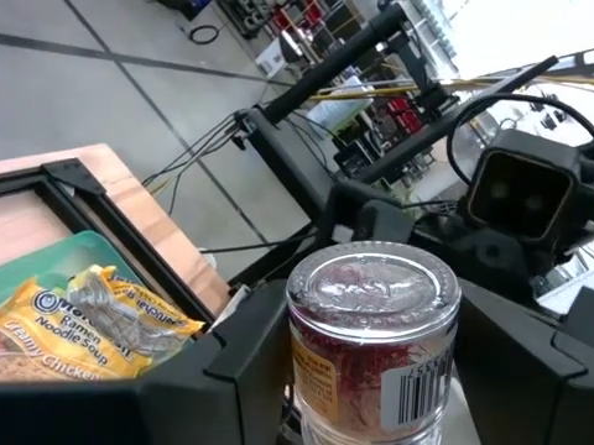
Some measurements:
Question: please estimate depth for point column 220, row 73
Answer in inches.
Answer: Looks like 174.4 inches.

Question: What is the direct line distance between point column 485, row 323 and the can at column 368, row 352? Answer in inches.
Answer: approx 1.0 inches

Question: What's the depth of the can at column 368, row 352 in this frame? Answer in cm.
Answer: Roughly 7.7 centimeters from the viewpoint.

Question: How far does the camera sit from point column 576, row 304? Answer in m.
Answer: Around 0.165 meters.

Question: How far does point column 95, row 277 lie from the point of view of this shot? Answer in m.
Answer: About 0.398 meters.

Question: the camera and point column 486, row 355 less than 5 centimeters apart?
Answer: No

